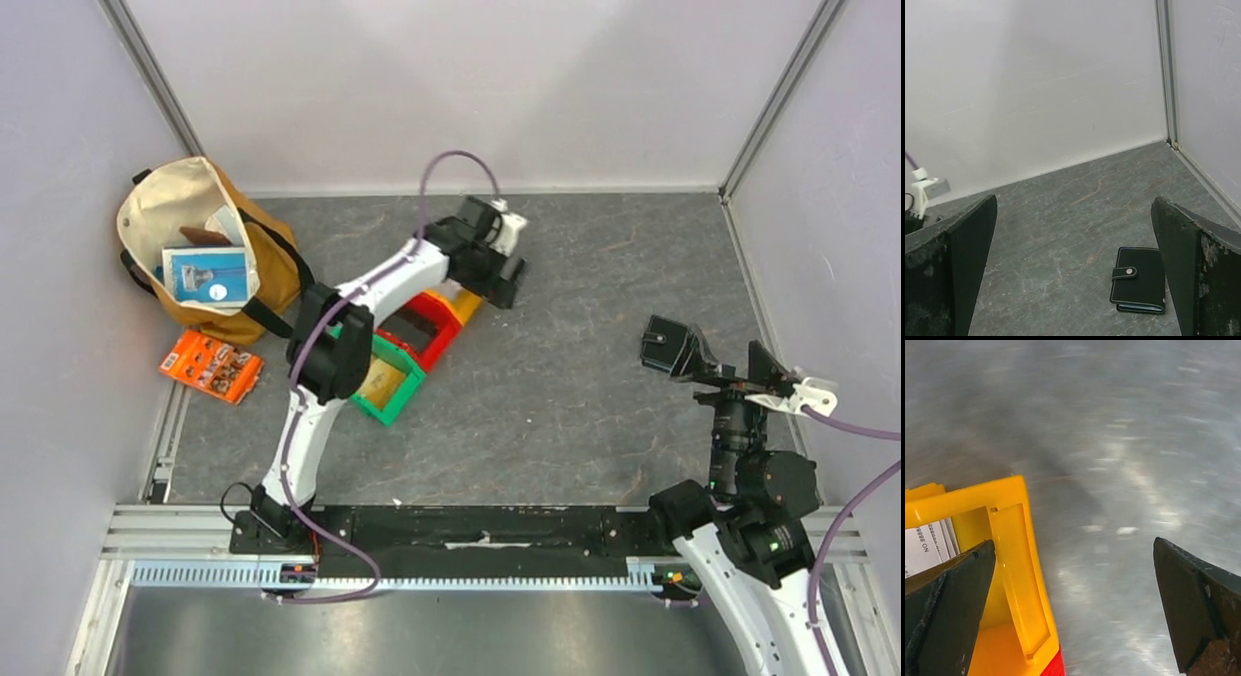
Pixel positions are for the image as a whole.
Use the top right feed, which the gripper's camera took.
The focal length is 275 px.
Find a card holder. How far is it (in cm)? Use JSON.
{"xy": [1140, 280], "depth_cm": 42.2}
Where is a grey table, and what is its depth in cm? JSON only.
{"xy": [1064, 189], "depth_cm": 70.2}
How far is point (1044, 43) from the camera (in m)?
0.645
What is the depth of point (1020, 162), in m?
0.796
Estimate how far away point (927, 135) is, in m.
0.725
